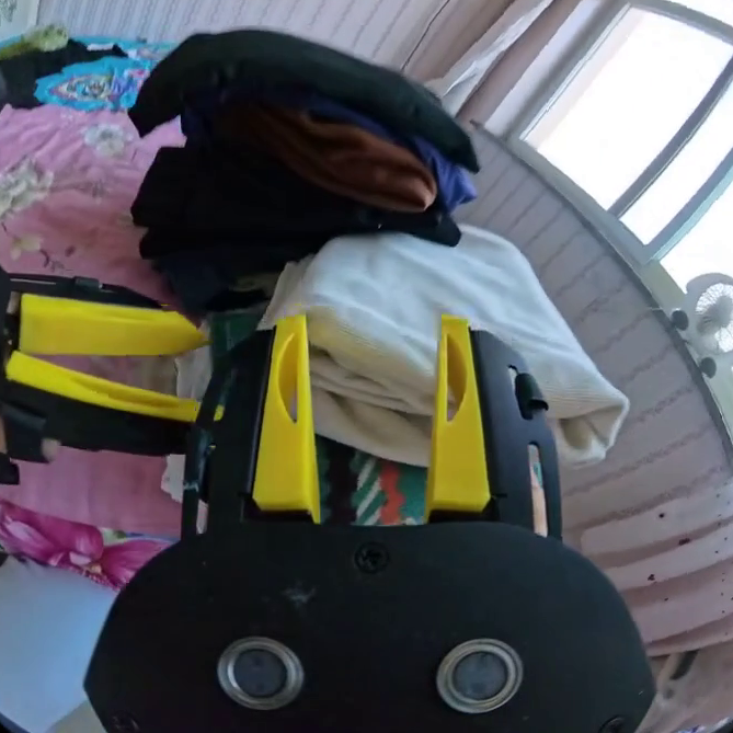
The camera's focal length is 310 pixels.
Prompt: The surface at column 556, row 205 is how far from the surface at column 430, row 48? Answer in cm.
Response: 121.8

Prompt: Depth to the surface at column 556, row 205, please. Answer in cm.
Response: 105.6

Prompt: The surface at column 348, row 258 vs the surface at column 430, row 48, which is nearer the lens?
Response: surface at column 348, row 258

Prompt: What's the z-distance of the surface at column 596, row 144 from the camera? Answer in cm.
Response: 98.7

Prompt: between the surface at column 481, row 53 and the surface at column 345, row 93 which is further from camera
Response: surface at column 481, row 53

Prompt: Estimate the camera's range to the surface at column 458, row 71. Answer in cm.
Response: 113.1

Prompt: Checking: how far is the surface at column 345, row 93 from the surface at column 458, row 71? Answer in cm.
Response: 173.9

